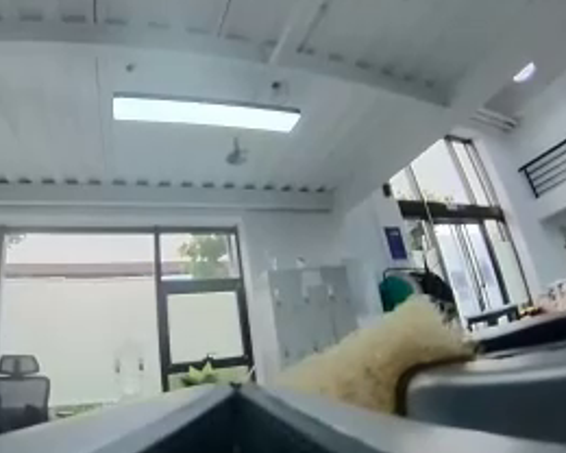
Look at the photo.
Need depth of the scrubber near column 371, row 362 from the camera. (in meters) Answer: 0.10 m
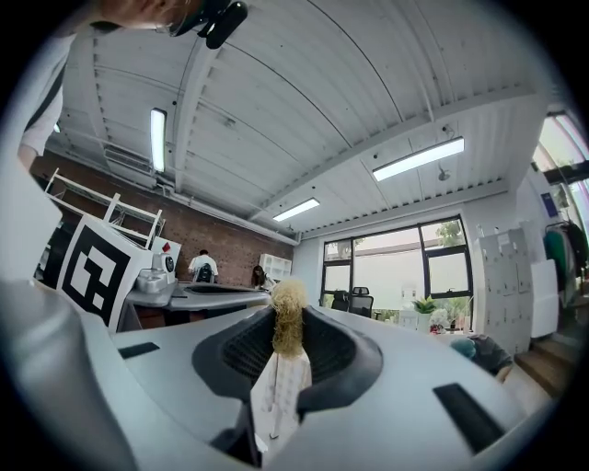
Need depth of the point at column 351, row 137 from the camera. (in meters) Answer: 1.40 m
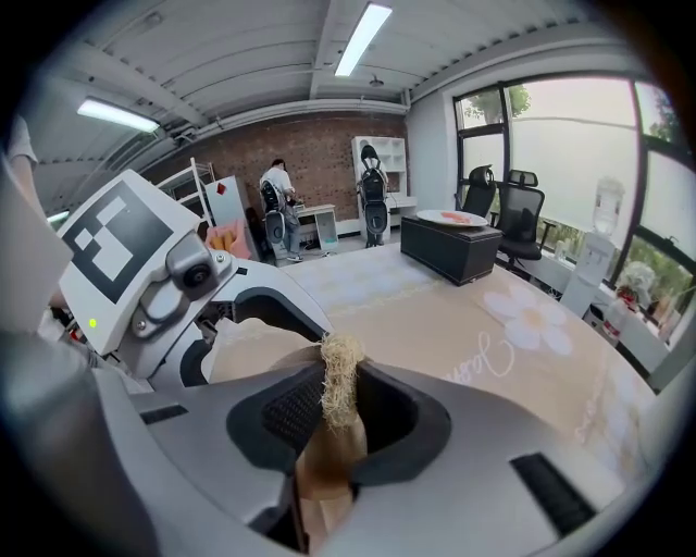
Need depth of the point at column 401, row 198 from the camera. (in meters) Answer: 2.81 m
